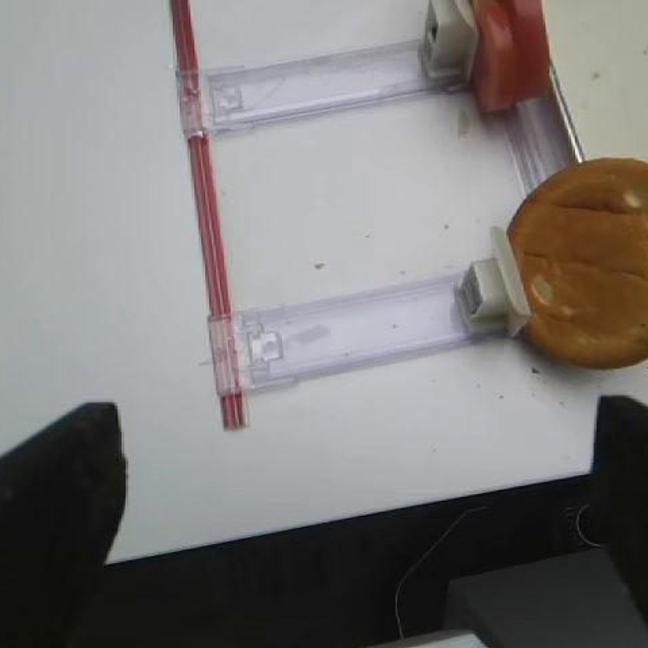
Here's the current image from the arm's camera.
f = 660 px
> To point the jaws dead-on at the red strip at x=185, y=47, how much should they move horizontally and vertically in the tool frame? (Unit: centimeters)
Left: 9 centimeters, then up: 6 centimeters.
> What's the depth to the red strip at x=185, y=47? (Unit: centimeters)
37 centimeters.
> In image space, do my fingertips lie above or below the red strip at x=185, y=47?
Below.
